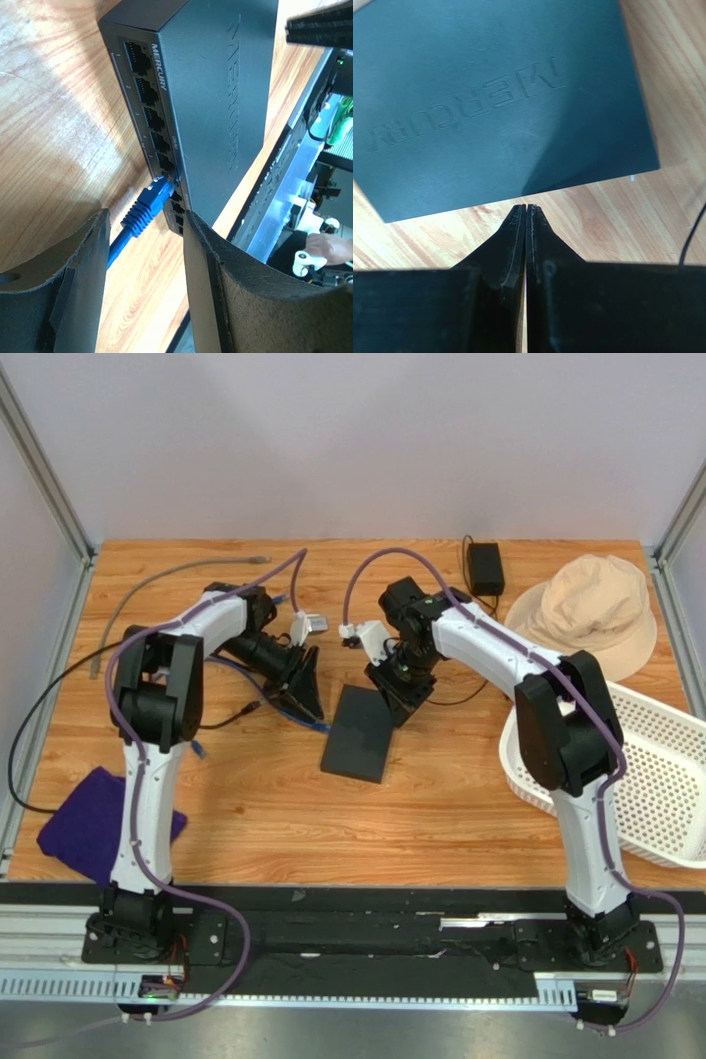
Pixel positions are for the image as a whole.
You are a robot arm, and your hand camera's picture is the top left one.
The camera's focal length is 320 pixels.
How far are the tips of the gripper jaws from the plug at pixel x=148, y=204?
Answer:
0.008 m
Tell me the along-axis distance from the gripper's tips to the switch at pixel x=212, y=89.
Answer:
0.042 m
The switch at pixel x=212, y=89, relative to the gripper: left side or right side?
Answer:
right
